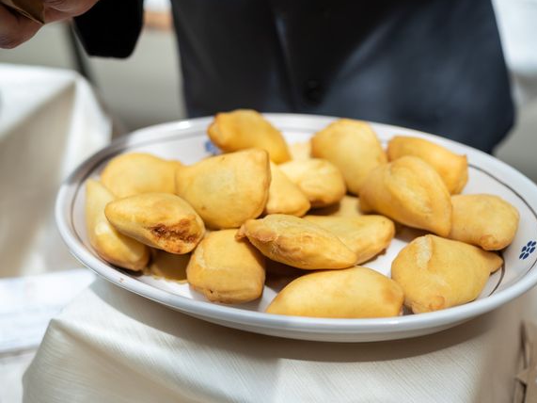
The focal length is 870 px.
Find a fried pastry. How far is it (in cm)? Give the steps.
Pixel: (339, 295)
Endpoints: (272, 300), (402, 293)
Apparent size = sqrt((402 - 272)^2 + (300 - 293)^2) = 130 px
Real size ≈ 8.4 cm
Depth = focal length * real size / apparent size = 870 * 8.4 / 130 = 56.2 cm
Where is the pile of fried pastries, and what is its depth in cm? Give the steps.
Pixel: (304, 218)
Endpoints: (86, 203), (514, 233)
Apparent size = sqrt((514 - 86)^2 + (233 - 203)^2) = 429 px
Real size ≈ 30.9 cm
Depth = focal length * real size / apparent size = 870 * 30.9 / 429 = 62.7 cm
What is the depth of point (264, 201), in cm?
63.0
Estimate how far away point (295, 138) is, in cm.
79.5
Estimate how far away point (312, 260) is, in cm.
57.9
